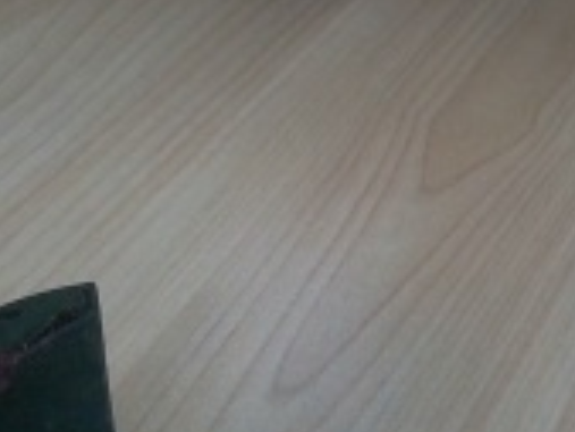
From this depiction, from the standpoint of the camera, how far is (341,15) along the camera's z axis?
216 millimetres

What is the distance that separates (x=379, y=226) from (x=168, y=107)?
0.07m

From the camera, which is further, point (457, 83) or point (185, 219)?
point (457, 83)

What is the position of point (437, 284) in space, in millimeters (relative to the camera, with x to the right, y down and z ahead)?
(31, 14, 148)

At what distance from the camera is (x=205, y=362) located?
14.2 centimetres

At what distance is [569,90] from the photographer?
18.4cm

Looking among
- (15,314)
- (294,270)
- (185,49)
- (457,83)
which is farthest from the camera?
(185,49)

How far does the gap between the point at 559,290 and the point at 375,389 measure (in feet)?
0.14

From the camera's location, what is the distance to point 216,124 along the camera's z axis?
19.0 centimetres

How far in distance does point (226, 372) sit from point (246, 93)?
8.3cm

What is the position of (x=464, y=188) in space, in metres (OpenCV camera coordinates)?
(0.040, -0.006, 0.165)

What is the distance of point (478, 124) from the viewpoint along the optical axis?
17.9cm

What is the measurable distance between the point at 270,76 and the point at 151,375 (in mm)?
91

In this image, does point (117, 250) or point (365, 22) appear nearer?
point (117, 250)

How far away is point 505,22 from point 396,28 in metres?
0.03

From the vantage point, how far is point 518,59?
0.638 ft

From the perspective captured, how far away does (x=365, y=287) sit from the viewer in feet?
0.49

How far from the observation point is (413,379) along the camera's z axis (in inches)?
5.25

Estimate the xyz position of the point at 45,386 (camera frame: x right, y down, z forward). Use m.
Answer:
(-0.025, 0.018, 0.080)

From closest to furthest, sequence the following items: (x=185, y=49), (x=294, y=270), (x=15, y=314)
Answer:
(x=15, y=314) → (x=294, y=270) → (x=185, y=49)

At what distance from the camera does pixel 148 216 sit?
0.17m
